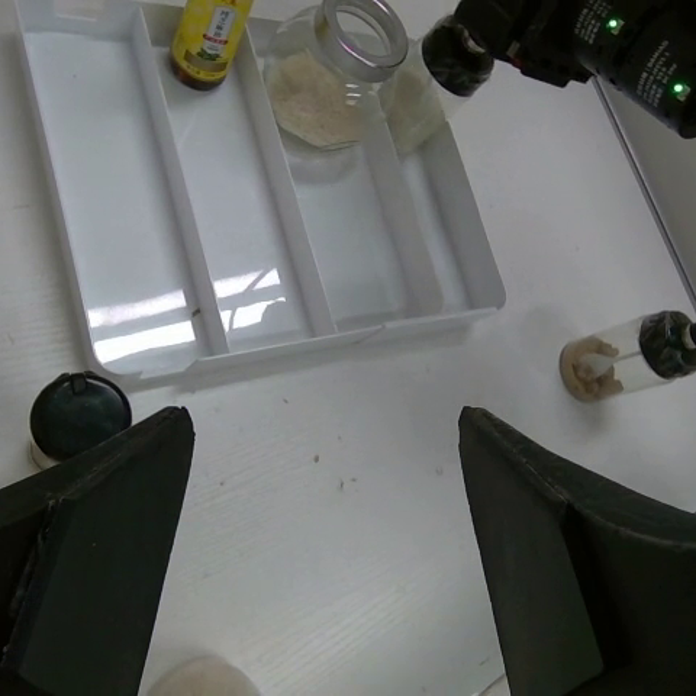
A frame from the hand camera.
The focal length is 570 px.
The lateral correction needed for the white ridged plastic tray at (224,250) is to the left.
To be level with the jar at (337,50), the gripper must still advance 32 centimetres.
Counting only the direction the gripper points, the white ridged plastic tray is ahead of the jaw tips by 24 centimetres.
